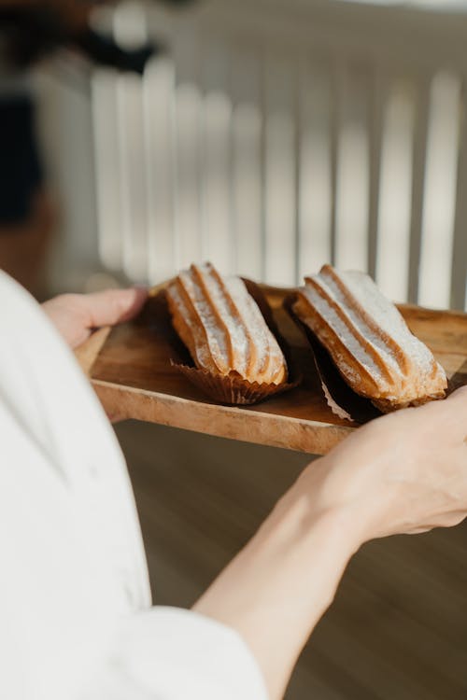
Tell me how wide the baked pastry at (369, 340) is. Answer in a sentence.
That'd be about 50 millimetres.
